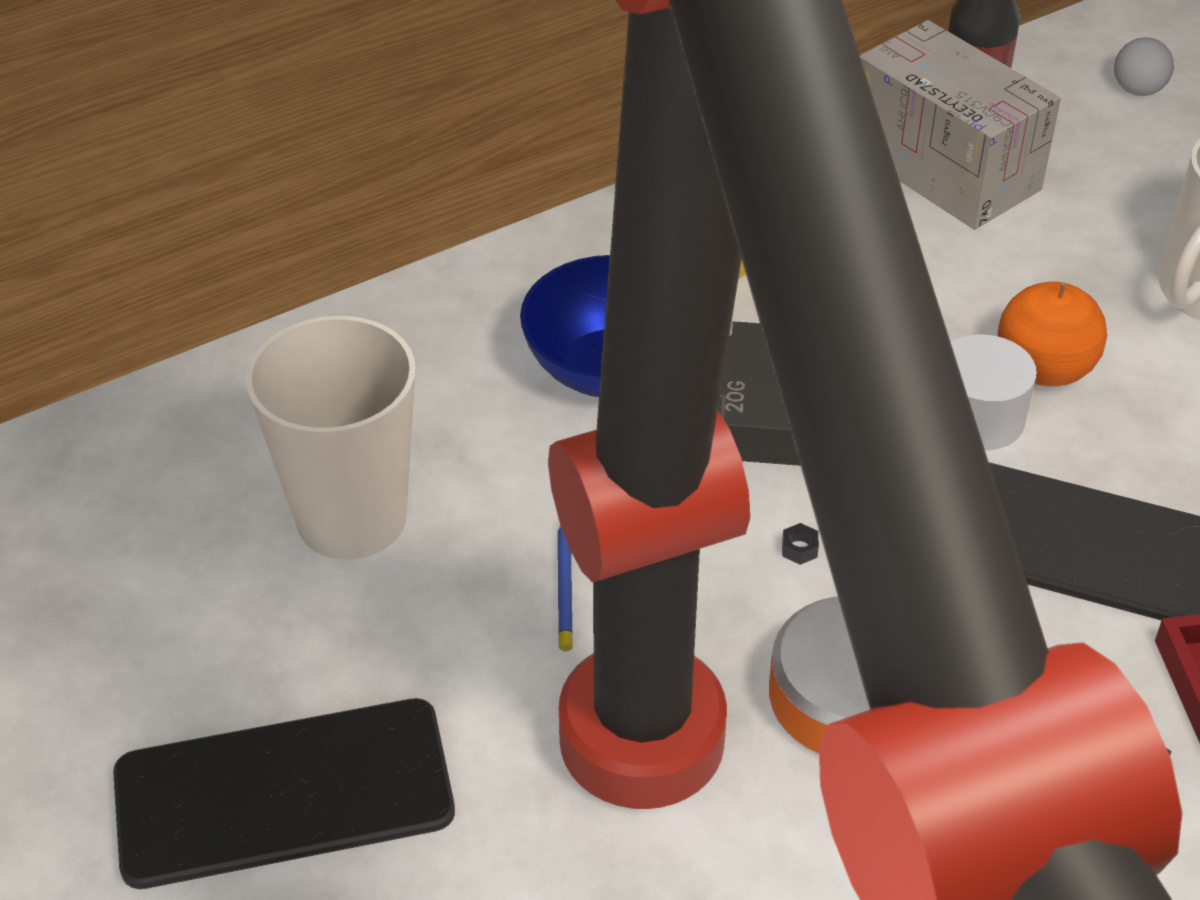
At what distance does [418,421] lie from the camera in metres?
1.107

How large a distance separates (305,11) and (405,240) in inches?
21.85

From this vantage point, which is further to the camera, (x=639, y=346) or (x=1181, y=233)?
(x=1181, y=233)

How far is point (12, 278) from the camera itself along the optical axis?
234.8cm

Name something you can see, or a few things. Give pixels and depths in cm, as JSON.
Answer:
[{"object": "nut", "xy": [802, 536], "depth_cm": 103.8}, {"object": "pen", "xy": [564, 593], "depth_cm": 100.6}]

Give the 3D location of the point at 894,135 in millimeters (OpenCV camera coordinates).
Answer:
(194, -207, 1245)

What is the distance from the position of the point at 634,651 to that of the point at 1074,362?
37.7 centimetres

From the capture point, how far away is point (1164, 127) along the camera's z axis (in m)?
1.305

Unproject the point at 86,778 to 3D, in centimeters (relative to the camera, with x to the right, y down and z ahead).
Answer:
(-25.4, 16.2, 93.4)

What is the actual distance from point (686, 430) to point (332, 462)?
0.278 m

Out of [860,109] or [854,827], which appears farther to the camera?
[860,109]

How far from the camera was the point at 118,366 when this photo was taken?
2.237 meters

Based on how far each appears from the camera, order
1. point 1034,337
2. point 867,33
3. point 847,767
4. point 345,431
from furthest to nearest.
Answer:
point 867,33 > point 1034,337 > point 345,431 > point 847,767

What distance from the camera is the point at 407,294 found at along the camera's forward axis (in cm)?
118.6

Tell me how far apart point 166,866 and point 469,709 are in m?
0.168

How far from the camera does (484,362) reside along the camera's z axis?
44.96 inches

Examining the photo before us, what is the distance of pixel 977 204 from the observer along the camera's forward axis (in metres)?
1.213

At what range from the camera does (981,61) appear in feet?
4.036
